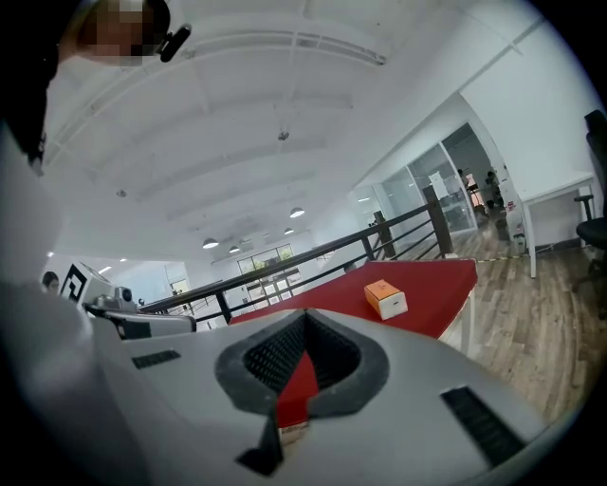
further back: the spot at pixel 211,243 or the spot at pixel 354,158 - The spot at pixel 211,243.
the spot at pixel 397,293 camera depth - 1.2 ft.
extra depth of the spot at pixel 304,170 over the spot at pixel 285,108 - 7.7 ft.
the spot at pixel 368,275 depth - 2.8 ft.
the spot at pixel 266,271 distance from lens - 3.7 ft.
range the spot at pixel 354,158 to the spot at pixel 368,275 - 10.4 ft.
